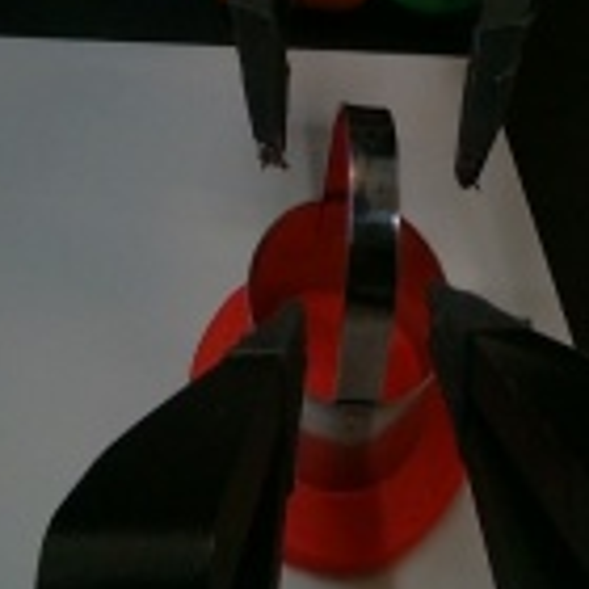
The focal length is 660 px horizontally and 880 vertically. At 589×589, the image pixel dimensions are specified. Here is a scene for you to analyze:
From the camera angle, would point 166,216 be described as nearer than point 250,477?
No

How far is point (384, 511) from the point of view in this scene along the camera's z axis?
0.649 feet

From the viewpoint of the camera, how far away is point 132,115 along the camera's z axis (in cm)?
29.1

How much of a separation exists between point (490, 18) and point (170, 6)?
0.208m

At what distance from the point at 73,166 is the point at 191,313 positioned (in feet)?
0.255

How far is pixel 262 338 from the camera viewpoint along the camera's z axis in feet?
0.402

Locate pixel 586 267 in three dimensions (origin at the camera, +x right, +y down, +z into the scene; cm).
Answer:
(12.0, -0.8, 25.9)

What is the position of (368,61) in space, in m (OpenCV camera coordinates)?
(0.037, -0.087, 0.320)

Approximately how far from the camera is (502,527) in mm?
113

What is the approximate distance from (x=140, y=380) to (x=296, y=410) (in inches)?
4.12

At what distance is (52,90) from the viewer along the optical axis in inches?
11.68

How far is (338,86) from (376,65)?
24 millimetres

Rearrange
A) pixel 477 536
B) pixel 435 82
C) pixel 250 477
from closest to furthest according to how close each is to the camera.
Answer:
pixel 250 477, pixel 477 536, pixel 435 82

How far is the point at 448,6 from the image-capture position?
34.2 centimetres

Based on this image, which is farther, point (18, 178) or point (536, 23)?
point (536, 23)

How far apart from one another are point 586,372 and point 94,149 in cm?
23.0

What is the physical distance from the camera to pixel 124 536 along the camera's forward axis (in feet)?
0.247

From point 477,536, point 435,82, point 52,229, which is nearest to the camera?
point 477,536

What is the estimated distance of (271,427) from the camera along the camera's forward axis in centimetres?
10.5

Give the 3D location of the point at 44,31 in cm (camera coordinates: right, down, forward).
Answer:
(-12.0, -9.5, 31.9)

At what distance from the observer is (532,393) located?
9.2 centimetres

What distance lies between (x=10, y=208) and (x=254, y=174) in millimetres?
94
